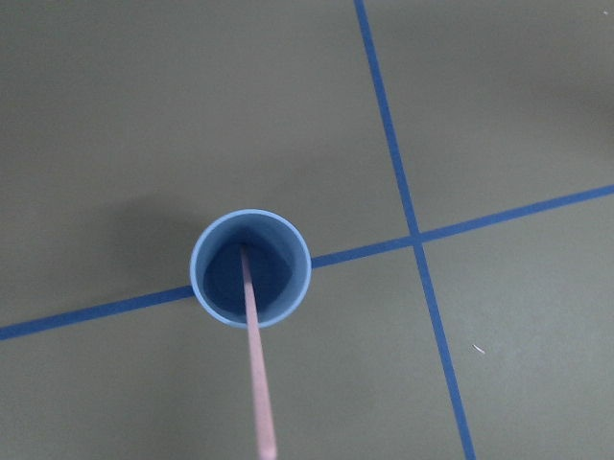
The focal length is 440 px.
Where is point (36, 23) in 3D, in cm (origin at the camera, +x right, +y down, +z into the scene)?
(-23.2, -17.6, 37.8)

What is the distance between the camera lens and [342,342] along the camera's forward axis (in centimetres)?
40.6

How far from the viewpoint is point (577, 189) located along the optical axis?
481 mm

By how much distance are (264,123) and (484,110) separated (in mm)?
233

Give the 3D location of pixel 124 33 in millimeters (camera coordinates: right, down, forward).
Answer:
(-163, -174, 394)

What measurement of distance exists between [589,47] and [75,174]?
0.560 m

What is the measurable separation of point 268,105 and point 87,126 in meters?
0.158

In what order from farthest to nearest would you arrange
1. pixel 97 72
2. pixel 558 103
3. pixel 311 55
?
pixel 558 103 > pixel 311 55 > pixel 97 72

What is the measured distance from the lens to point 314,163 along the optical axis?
41.9cm

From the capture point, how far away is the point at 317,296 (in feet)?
1.332

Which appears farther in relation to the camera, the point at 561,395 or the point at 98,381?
the point at 561,395

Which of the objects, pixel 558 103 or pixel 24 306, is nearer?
pixel 24 306

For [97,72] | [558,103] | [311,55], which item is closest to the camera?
[97,72]

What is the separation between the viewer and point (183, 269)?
15.07 inches

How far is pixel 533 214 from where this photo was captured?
46.6cm

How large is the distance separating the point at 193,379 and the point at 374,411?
166 millimetres

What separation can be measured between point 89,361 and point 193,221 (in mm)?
140

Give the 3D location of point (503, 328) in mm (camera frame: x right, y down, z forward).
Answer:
(195, 100, 443)

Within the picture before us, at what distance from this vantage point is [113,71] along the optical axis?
1.273ft

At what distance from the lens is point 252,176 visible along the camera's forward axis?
40.5 centimetres

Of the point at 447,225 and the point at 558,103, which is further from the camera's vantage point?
the point at 558,103

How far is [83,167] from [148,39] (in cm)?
12.9

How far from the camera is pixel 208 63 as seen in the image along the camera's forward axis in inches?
16.03
